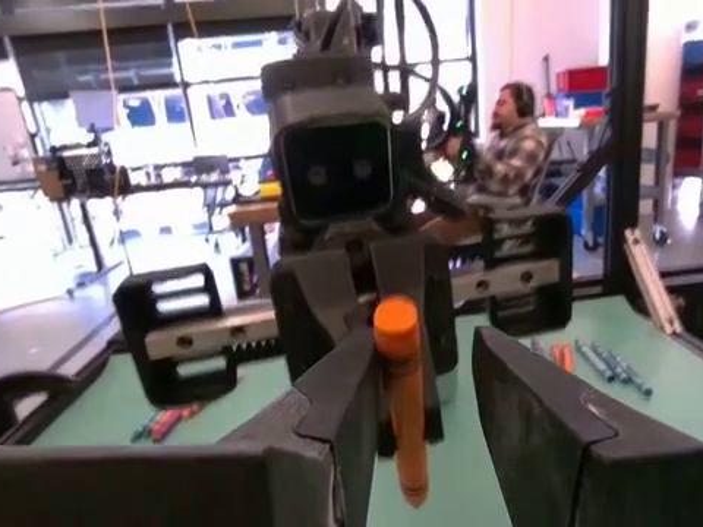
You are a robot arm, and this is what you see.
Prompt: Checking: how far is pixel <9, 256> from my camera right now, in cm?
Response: It's about 385.9 cm away.

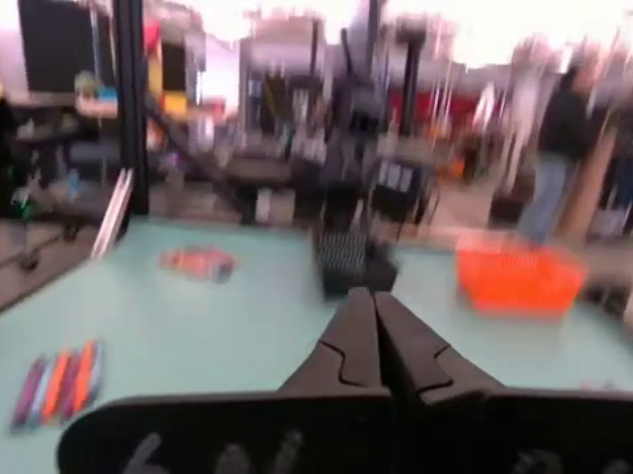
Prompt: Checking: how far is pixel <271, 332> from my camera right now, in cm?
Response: It's about 48.5 cm away.

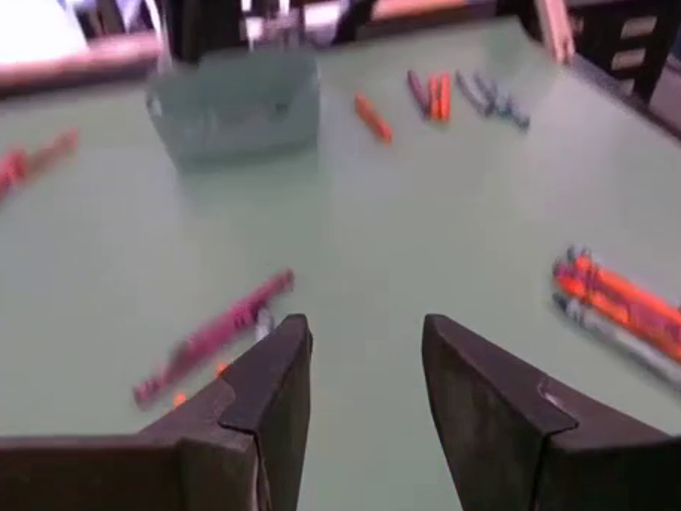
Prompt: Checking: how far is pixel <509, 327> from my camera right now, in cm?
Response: It's about 28.9 cm away.

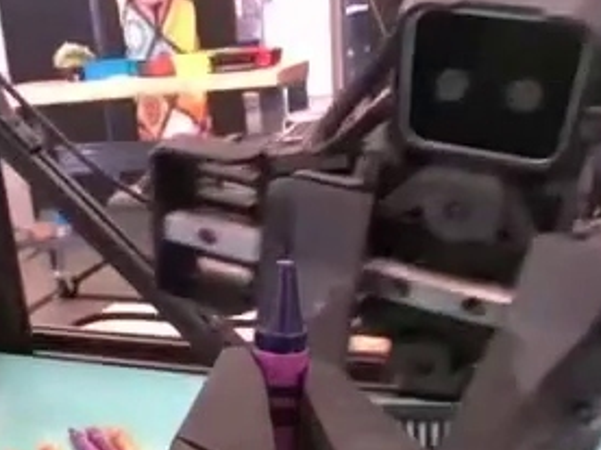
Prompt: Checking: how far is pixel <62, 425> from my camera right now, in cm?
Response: It's about 49.8 cm away.

